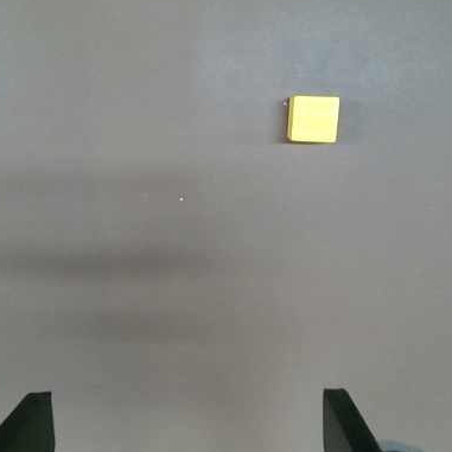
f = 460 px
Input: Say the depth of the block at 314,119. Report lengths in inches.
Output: Estimated at 20.2 inches.
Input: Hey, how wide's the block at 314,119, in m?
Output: Looks like 0.058 metres.
